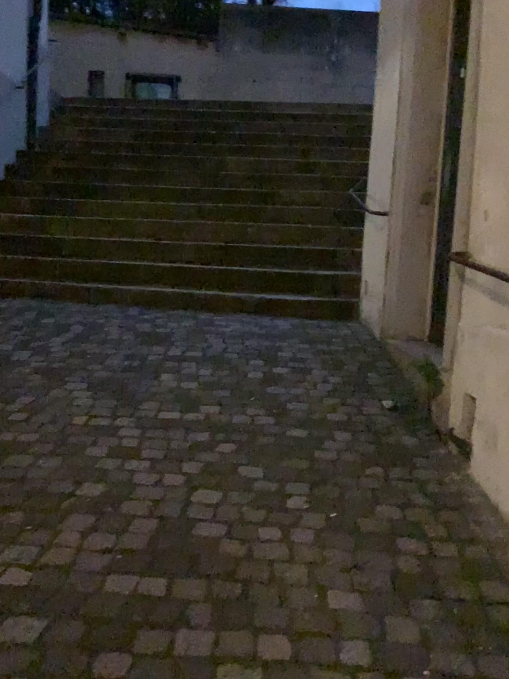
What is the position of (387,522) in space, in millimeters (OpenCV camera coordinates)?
(424, 582, 2386)

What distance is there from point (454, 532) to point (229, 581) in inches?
30.2

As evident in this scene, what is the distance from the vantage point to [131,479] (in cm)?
259

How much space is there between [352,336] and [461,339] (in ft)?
5.22

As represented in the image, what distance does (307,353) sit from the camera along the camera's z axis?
4.15 metres

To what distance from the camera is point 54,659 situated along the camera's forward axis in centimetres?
167

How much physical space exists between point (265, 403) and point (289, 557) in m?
1.30

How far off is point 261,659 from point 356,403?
1861 mm

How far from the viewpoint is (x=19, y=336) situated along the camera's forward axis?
169 inches

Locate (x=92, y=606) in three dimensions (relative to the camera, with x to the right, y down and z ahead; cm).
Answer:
(-41, 67, 187)

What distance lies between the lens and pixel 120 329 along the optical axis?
4546 mm

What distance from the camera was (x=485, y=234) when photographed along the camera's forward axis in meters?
2.70

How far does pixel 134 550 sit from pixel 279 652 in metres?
0.58

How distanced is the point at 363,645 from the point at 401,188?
2913mm

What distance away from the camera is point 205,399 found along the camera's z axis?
11.2ft

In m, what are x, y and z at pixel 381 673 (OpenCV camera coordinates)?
(0.28, 0.74, 1.67)

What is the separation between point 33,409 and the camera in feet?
10.5

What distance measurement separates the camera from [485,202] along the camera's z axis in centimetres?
270
